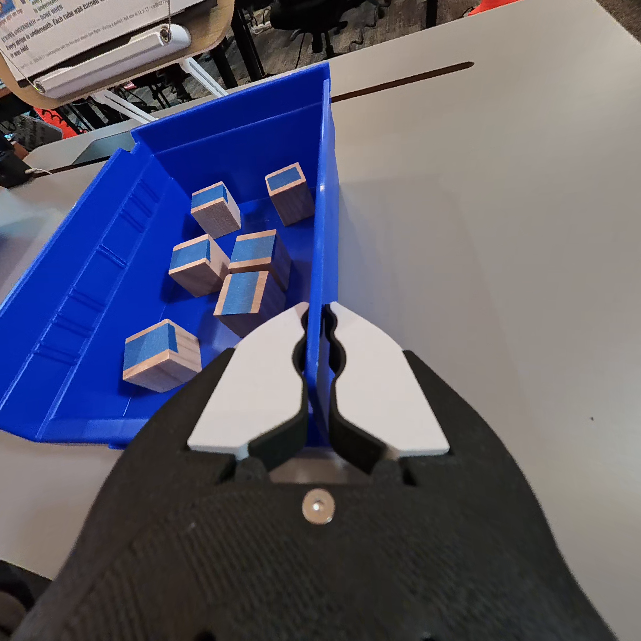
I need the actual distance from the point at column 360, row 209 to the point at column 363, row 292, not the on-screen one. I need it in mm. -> 105
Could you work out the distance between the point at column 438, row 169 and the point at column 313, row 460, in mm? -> 297
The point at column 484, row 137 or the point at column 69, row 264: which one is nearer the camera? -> point at column 69, row 264
